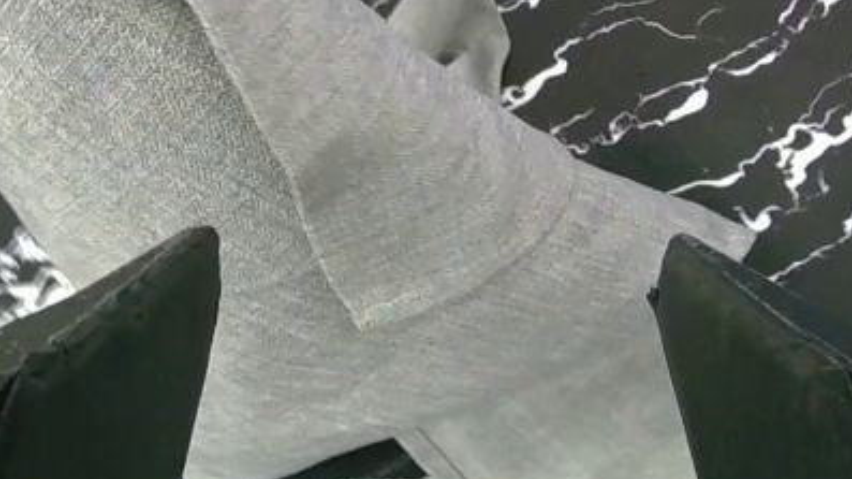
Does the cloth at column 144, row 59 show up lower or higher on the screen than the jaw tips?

higher

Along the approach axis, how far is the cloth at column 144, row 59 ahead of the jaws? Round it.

4 cm

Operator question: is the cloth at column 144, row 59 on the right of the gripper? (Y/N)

N

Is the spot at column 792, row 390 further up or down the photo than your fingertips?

down

